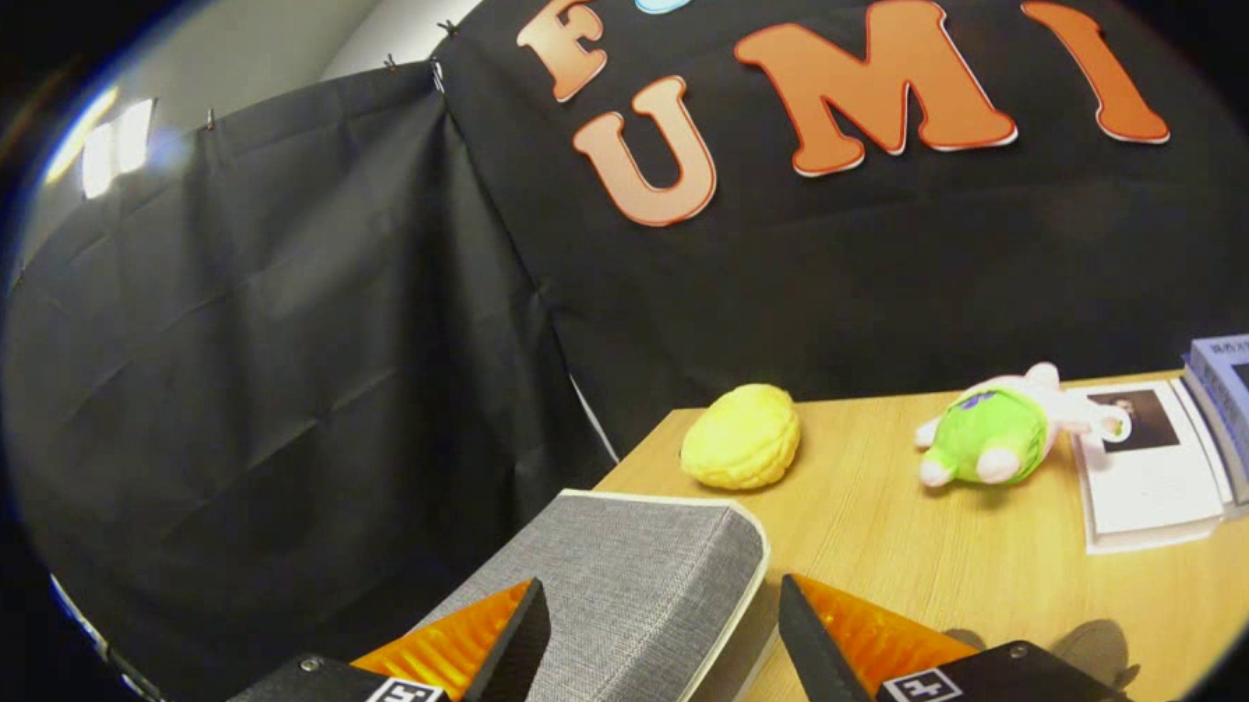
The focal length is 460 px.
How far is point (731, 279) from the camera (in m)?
0.80
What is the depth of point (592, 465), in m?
1.11
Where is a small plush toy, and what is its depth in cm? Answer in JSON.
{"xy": [988, 441], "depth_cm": 33.9}
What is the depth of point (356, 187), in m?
0.82
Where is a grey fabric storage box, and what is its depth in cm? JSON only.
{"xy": [646, 563], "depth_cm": 28.3}
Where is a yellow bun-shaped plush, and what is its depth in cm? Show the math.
Position in the image: (740, 444)
Edge pixels: (687, 436), (798, 436)
Apparent size = 798 − 687 = 111 px
Actual size ≈ 14.3 cm
Distance from the camera = focal length × actual size ÷ apparent size = 460 × 14.3 ÷ 111 = 59.3 cm
